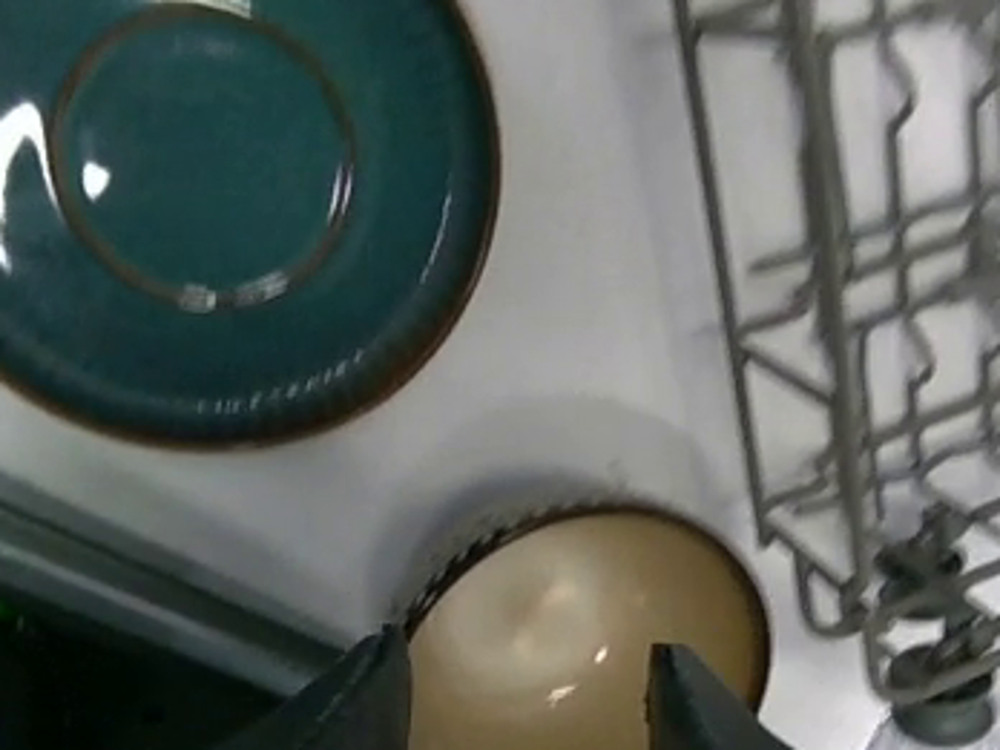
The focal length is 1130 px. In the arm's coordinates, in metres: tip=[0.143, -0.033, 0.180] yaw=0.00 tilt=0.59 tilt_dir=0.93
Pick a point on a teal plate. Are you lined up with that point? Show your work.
Teal plate: pixel (182, 127)
Going straight down, the gripper lands at: (316, 351)
Gap right in the picture: about -0.026 m
Gap up in the picture: about 0.056 m
Picture right, in the arm's axes = (cos(yaw), sin(yaw)) = (cos(0.00), sin(0.00)) = (1.000, 0.000)
Picture up, in the arm's axes = (-sin(yaw), cos(yaw)) = (0.000, 1.000)
Move = gap right * picture right + gap up * picture up = -0.026 * (1.000, 0.000) + 0.056 * (0.000, 1.000) = (-0.026, 0.056) m
Target = tip + move = (0.143, -0.033) + (-0.026, 0.056) = (0.117, 0.023) m
Length of the move = sqrt((-0.026)^2 + 0.056^2) = 0.062 m
Lined up (within 0.02 m)? 0.062 >= 0.02, so no
